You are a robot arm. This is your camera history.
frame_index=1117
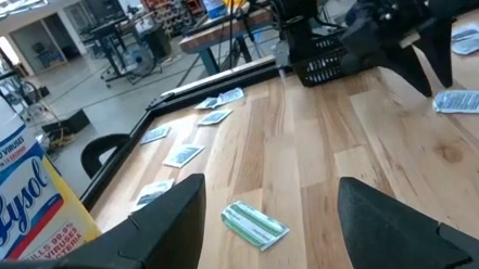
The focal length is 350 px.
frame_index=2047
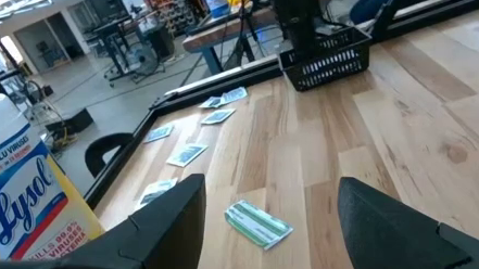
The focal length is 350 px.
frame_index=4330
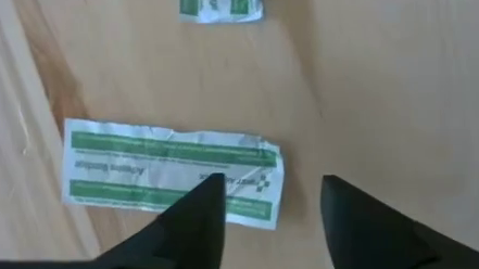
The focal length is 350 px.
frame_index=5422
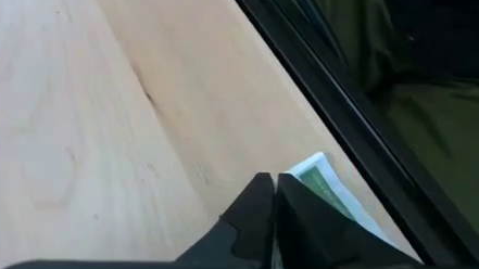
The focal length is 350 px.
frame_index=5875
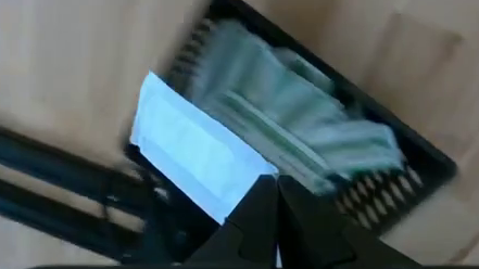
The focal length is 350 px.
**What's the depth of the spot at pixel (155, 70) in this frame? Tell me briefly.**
251 mm or so.

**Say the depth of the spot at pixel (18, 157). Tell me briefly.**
Somewhere near 288 mm.

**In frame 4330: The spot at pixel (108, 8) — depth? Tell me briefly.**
152 mm from the camera.

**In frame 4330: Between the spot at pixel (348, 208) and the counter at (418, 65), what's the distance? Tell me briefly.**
It's about 79 mm.

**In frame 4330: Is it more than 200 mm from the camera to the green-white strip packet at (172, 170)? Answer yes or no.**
no

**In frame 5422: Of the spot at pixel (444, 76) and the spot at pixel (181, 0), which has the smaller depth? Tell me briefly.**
The spot at pixel (181, 0), I think.

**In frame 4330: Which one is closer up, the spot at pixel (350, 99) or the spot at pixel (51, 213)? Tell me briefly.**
I'd say the spot at pixel (350, 99).

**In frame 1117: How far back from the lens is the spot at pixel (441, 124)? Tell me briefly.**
Somewhere near 402 mm.

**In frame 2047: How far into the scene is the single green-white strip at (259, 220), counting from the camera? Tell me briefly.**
Estimated at 370 mm.

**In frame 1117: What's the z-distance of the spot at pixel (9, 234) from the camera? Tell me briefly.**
Its depth is about 333 mm.

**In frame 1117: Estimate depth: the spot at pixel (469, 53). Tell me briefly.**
It's roughly 541 mm from the lens.

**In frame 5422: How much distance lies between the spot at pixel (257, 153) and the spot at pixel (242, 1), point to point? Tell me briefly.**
They're about 77 mm apart.

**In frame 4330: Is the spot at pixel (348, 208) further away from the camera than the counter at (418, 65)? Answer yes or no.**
no

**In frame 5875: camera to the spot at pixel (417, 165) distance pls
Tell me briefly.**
The spot at pixel (417, 165) sits about 192 mm away.

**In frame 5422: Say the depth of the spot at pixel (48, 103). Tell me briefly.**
Approximately 131 mm.

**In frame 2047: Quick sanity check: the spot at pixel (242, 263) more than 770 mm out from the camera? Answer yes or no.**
no

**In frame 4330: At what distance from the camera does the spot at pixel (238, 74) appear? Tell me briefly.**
I'd estimate 145 mm.

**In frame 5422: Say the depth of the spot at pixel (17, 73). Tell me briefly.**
Estimated at 135 mm.

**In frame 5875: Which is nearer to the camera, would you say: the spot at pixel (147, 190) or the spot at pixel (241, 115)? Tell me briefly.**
The spot at pixel (241, 115), I think.

